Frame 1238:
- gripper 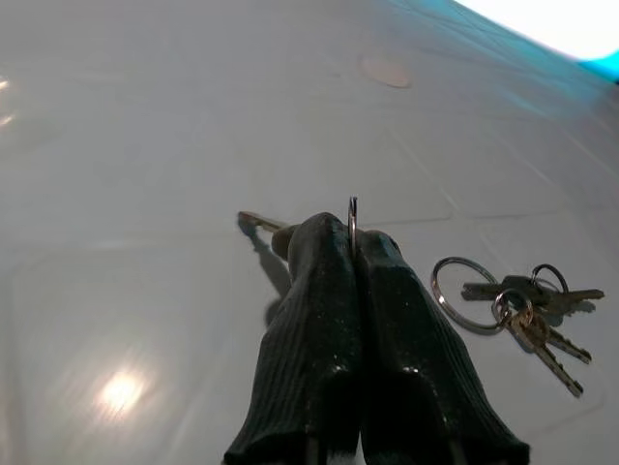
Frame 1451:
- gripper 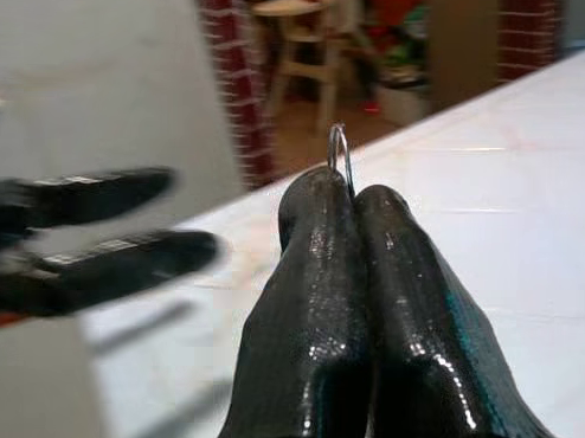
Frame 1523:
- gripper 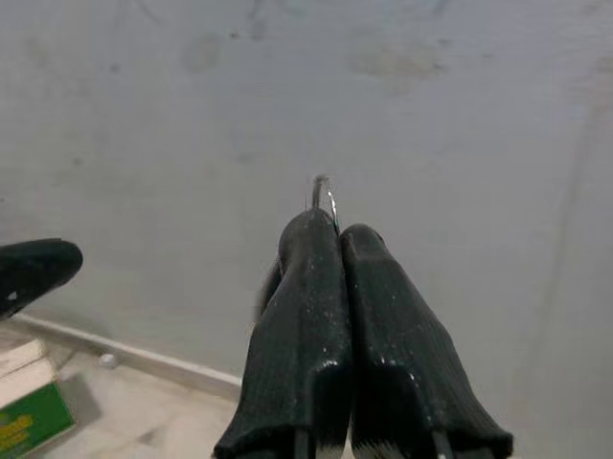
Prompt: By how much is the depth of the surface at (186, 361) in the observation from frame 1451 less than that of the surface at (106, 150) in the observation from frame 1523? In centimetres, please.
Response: 50 centimetres.

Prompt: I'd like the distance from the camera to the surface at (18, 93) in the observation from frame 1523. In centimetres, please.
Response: 80 centimetres.

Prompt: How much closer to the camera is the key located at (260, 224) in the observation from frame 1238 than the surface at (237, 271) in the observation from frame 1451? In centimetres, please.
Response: 19 centimetres.

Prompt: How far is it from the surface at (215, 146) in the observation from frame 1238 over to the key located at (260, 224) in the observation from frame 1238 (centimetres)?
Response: 5 centimetres.

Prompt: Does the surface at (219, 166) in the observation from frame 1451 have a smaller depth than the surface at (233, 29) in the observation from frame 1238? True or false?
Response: False.

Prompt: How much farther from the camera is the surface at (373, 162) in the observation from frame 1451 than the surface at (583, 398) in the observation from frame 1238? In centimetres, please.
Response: 29 centimetres.

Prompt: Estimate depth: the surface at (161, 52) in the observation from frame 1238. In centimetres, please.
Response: 23 centimetres.

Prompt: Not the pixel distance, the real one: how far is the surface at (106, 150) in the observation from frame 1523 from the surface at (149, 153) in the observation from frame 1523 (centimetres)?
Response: 10 centimetres.

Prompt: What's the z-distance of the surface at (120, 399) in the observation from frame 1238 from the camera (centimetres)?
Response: 11 centimetres.

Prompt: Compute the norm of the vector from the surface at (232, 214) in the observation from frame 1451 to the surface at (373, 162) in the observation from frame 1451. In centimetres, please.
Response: 14 centimetres.

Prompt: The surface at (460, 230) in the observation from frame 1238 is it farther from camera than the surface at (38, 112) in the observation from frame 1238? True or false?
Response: True.

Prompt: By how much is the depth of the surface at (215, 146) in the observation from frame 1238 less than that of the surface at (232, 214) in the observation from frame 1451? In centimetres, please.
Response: 24 centimetres.

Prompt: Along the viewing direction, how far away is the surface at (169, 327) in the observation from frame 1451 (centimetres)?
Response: 32 centimetres.

